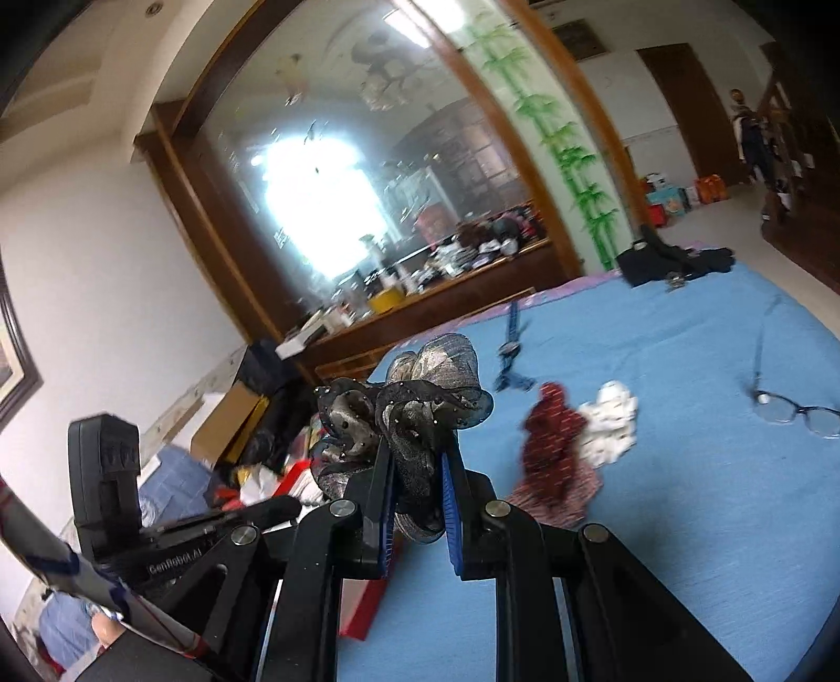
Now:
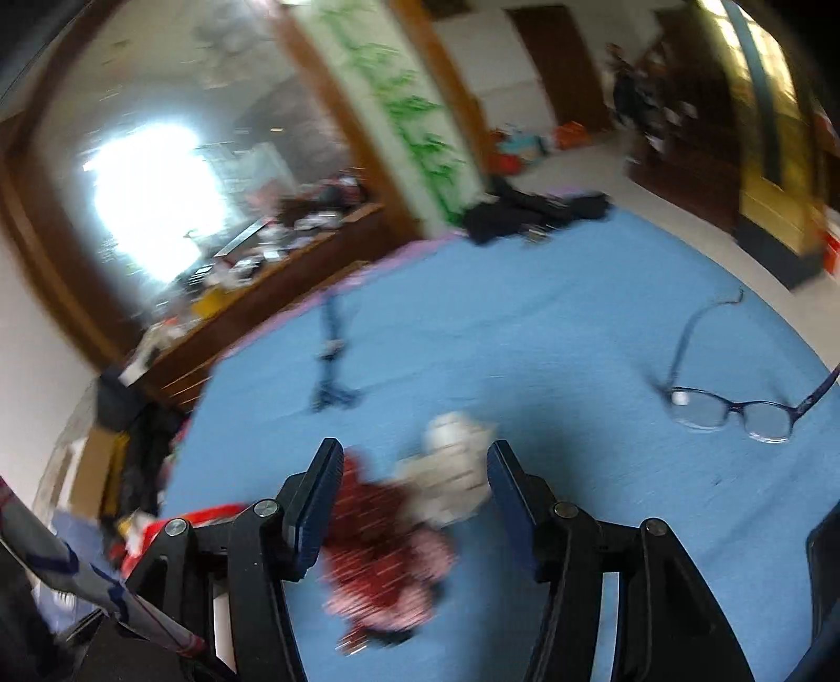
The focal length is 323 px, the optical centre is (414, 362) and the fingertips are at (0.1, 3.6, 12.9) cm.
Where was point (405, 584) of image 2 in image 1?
[570, 487]
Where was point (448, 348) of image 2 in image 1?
[603, 356]
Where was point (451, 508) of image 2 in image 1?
[604, 450]
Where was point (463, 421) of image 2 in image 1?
[618, 386]
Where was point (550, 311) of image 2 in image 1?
[680, 338]
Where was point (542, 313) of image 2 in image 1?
[674, 338]
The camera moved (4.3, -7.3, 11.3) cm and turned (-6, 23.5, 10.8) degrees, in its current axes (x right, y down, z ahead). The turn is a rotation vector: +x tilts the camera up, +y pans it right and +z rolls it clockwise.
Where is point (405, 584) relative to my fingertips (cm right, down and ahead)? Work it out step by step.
In image 1: (570, 487)
Lens distortion: too large to triangulate
Estimated depth ~ 15.3 cm
Right of the camera ~ -0.5 cm
Down from the camera ~ 12.7 cm
From the fingertips = (right, down, depth) - fingertips = (-0.5, 12.7, 15.3) - (0.1, 3.6, 12.9) = (-0.6, 9.1, 2.4) cm
If I closed now, would that point be between the fingertips? no
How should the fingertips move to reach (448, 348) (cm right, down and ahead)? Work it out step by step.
In image 1: (603, 356)
Lens distortion: too large to triangulate
Estimated depth ~ 35.7 cm
Right of the camera = (x - centre x) * depth / focal length = (448 - 414) * 35.7 / 323 = 3.8 cm
Down from the camera = (y - centre y) * depth / focal length = (348 - 362) * 35.7 / 323 = -1.5 cm
From the fingertips = (right, down, depth) - fingertips = (3.8, -1.5, 35.7) - (0.1, 3.6, 12.9) = (3.7, -5.1, 22.8) cm
If I closed now, would that point be between the fingertips? no
